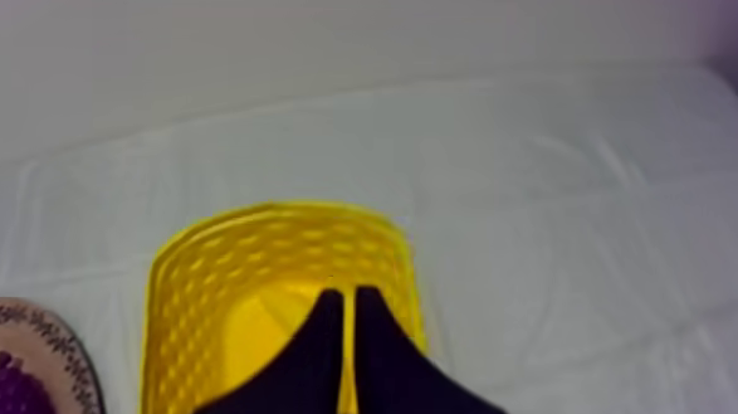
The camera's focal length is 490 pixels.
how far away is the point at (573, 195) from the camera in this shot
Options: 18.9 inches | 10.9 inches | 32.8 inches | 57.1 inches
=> 18.9 inches
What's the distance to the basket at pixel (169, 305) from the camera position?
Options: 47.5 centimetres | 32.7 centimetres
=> 32.7 centimetres
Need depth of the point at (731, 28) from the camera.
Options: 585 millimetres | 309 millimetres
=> 585 millimetres
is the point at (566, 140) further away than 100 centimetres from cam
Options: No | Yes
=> No
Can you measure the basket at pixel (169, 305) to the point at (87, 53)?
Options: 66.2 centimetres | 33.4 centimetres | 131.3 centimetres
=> 33.4 centimetres
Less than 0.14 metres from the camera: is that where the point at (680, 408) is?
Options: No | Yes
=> No
